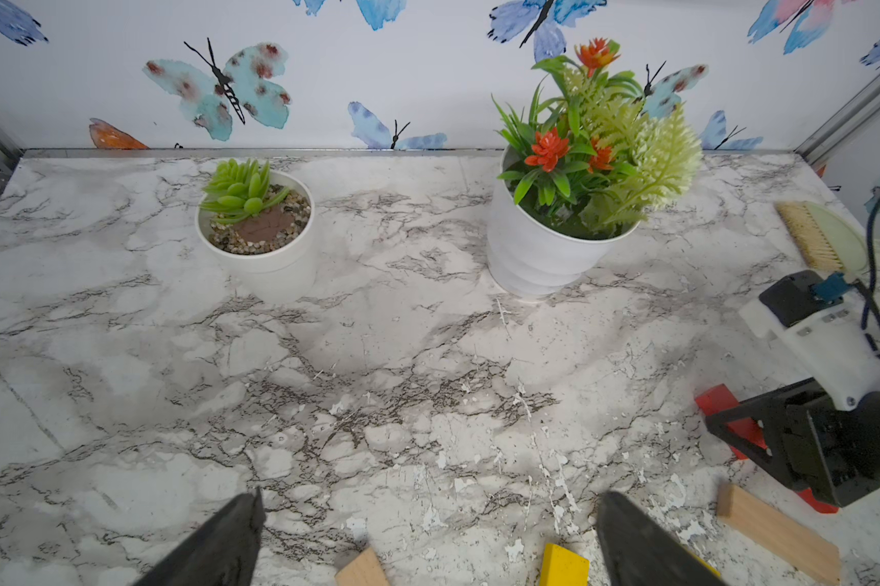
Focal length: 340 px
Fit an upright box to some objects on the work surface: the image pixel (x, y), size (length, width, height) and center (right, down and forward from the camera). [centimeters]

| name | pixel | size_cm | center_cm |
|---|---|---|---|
| white potted succulent | [259, 222] | [9.0, 7.0, 11.1] | [-15.2, -4.0, 30.2] |

